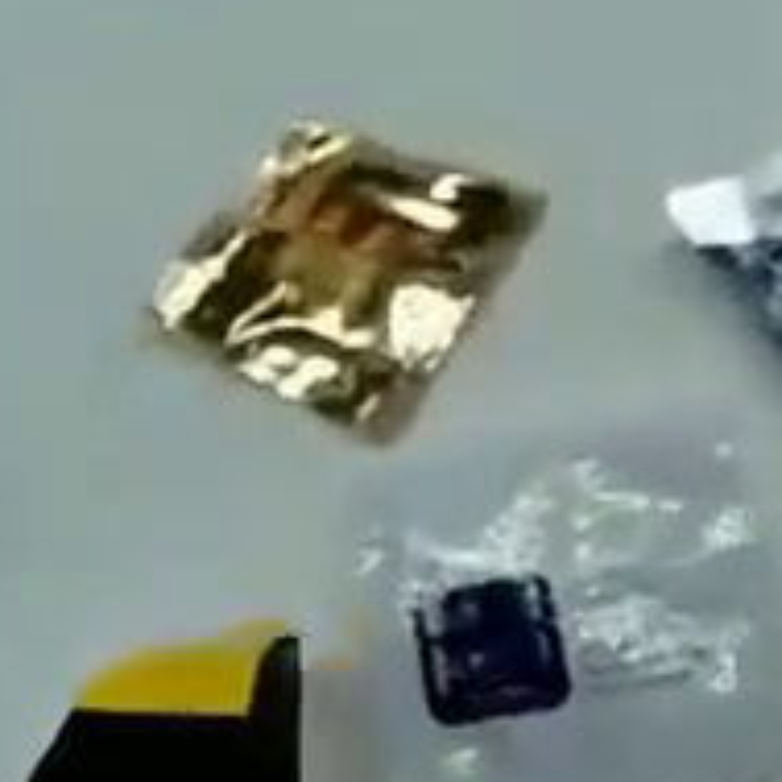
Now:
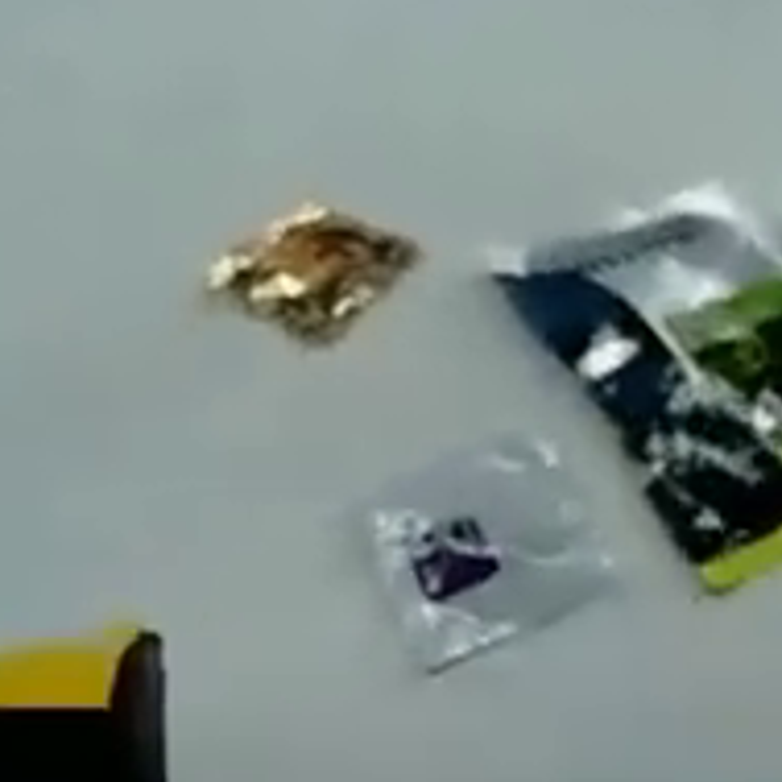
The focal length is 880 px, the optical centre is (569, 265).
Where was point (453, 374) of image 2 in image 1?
[665, 494]
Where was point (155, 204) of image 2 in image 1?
[59, 164]
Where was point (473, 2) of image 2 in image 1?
out of view
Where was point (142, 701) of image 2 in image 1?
on the gripper
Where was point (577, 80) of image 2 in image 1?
out of view
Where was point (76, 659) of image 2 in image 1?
on the gripper
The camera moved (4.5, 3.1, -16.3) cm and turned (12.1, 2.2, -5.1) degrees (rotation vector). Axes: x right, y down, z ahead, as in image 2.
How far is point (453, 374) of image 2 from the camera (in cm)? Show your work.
Same point in image 1: (665, 494)
Lens distortion: small
With the camera's turn undone = (665, 494) rotated by (-12.1, -2.2, 5.1) degrees = (606, 713)
Disparity in y = 713 - 374 = 339 px
Pixels from centre = 713 - 265 = 448 px
Depth = (focal length · move down - pixels from centre · move ahead) / disparity = (880 · 3.1 - 448 · (-16.3)) / 339 = (2728 - (-7302.4)) / 339 = 10030.4 / 339 = 29.6 cm
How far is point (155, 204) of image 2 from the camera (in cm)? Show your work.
Same point in image 1: (59, 164)
Lens distortion: too large to triangulate
Depth ≈ 36.1 cm
